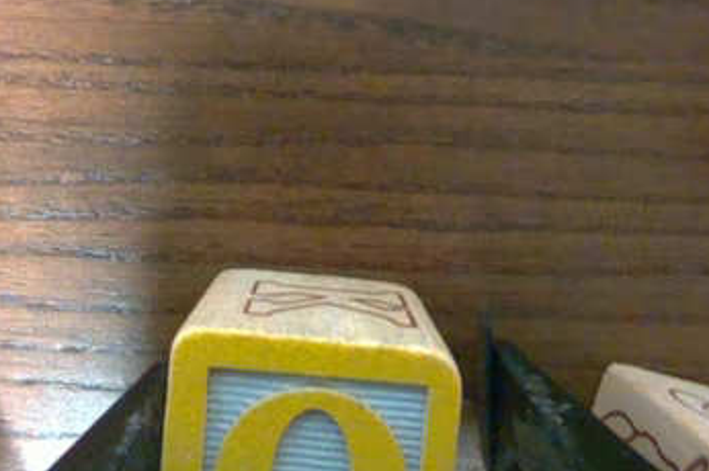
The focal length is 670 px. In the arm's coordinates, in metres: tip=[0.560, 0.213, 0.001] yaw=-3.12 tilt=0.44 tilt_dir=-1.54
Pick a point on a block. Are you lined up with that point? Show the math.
Block: pixel (314, 386)
Where the gripper would land: (313, 412)
Error right in the picture ≈ 0.000 m
Error up in the picture ≈ 0.010 m
Picture right, in the arm's axes = (cos(yaw), sin(yaw)) = (cos(-3.12), sin(-3.12)) = (-1.000, -0.022)
Picture up, in the arm's axes = (-sin(yaw), cos(yaw)) = (0.022, -1.000)
Move = error right * picture right + error up * picture up = 0.000 * (-1.000, -0.022) + 0.010 * (0.022, -1.000) = (0.000, -0.010) m
Target = tip + move = (0.560, 0.213) + (0.000, -0.010) = (0.560, 0.203) m
Distance to move = sqrt(0.000^2 + (-0.010)^2) = 0.010 m
Lined up (within 0.02 m)? 0.010 < 0.02, so yes
